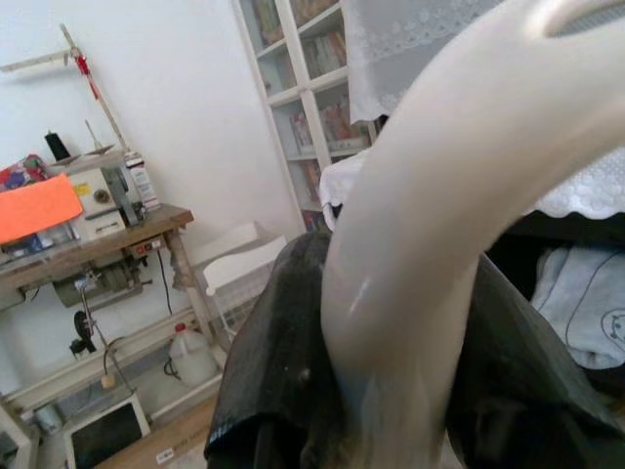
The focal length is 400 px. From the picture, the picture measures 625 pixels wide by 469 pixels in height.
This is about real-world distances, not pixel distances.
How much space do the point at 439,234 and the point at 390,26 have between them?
1.191 meters

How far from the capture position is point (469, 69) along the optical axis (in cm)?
6.4

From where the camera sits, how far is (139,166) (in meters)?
1.469

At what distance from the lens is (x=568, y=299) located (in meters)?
0.666

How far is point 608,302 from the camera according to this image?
63.4cm

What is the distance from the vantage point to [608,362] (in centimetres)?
59.1

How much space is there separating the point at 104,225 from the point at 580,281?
4.206 ft

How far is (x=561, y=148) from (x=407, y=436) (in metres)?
0.051

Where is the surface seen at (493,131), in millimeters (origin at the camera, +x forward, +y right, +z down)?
(60, 28, -15)

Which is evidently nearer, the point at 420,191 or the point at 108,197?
the point at 420,191

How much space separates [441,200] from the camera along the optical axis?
0.064 m

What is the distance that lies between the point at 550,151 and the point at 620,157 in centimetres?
66.5

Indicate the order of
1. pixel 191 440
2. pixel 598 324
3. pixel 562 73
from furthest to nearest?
1. pixel 191 440
2. pixel 598 324
3. pixel 562 73

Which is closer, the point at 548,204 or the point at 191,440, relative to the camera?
the point at 548,204

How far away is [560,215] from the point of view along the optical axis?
0.672 metres

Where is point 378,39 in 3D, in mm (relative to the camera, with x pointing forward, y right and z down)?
(1134, 192, -545)

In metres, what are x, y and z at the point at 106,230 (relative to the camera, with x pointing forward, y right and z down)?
(1.276, -0.661, 0.002)

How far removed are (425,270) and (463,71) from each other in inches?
1.32

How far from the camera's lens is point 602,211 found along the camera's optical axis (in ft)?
2.009

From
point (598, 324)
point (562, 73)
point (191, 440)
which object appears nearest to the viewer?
point (562, 73)

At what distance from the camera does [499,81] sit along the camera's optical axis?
0.061 m

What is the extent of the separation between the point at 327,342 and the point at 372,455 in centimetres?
2.2

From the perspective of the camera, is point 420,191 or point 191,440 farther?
point 191,440
